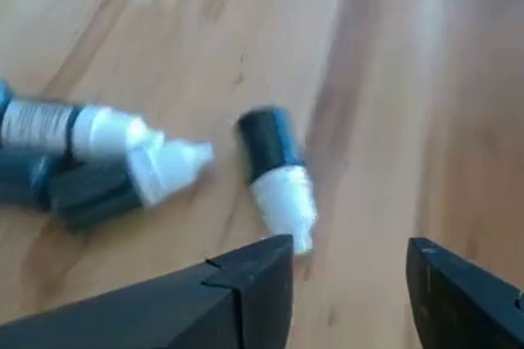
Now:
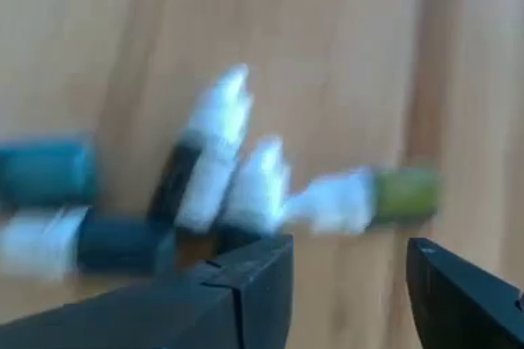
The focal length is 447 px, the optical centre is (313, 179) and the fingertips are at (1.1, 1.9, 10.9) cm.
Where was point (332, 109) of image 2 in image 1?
[243, 93]
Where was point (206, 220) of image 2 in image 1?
[91, 148]
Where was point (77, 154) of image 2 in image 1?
out of view
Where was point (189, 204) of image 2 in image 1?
[78, 132]
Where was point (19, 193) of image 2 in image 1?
out of view
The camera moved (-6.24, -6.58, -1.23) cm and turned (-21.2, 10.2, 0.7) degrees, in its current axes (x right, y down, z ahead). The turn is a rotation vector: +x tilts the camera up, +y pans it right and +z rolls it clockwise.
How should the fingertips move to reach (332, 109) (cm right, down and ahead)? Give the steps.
Match in image 1: (243, 93)
Lens distortion: small
Corrected for the turn = (243, 93) rotated by (21.2, -10.2, -0.7) degrees = (136, -110)
Disparity in y = -110 - 109 = -219 px
Pixels from centre = -110 - 179 = -289 px
Depth = (focal length * move down - pixels from centre * move ahead) / disparity = (447 * (-6.58) - (-289) * (-1.23)) / (-219) = (-2941.26 - 355.47) / (-219) = -3296.73 / (-219) = 15.1 cm
Right of the camera = (x - centre x) * depth / focal length = (332 - 313) * 15.1 / 447 = 0.6 cm
Down from the camera = (y - centre y) * depth / focal length = (109 - 179) * 15.1 / 447 = -2.4 cm
Offset = (right, down, depth) - fingertips = (0.6, -2.4, 15.1) - (1.1, 1.9, 10.9) = (-0.5, -4.3, 4.2) cm
Would closing now pinch that exact spot? no
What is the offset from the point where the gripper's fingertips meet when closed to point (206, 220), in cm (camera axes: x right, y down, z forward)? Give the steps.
Match in image 1: (91, 148)
Lens distortion: small
Corrected for the turn = (91, 148) rotated by (21.2, -10.2, -0.7) degrees = (-54, -43)
Disparity in y = -43 - 220 = -263 px
Pixels from centre = -43 - 179 = -222 px
Depth = (focal length * move down - pixels from centre * move ahead) / disparity = (447 * (-6.58) - (-222) * (-1.23)) / (-263) = (-2941.26 - 273.06) / (-263) = -3214.32 / (-263) = 12.2 cm
Right of the camera = (x - centre x) * depth / focal length = (206 - 313) * 12.2 / 447 = -2.9 cm
Down from the camera = (y - centre y) * depth / focal length = (220 - 179) * 12.2 / 447 = 1.1 cm
Offset = (right, down, depth) - fingertips = (-2.9, 1.1, 12.2) - (1.1, 1.9, 10.9) = (-4.0, -0.8, 1.3) cm
Would closing now pinch that exact spot? maybe
